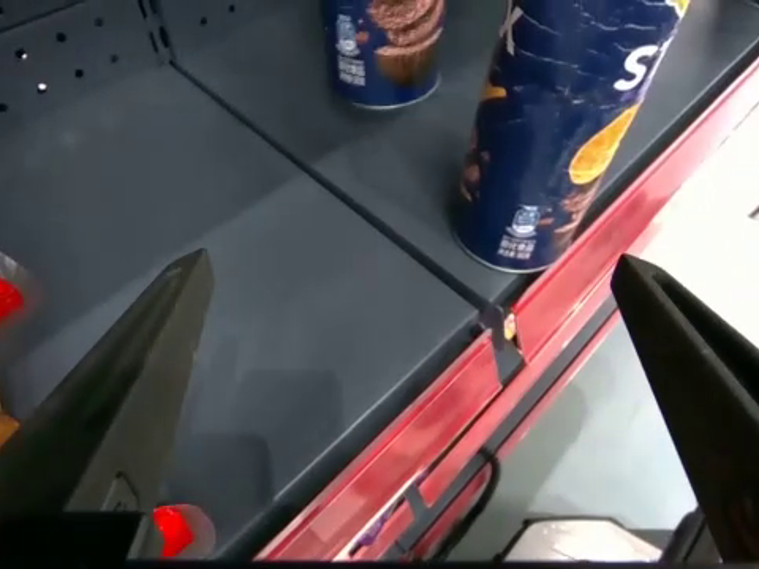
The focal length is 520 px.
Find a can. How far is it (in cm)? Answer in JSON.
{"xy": [579, 49], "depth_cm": 18.4}
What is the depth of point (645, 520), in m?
1.107
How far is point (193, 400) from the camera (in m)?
0.226
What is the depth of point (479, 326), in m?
0.257
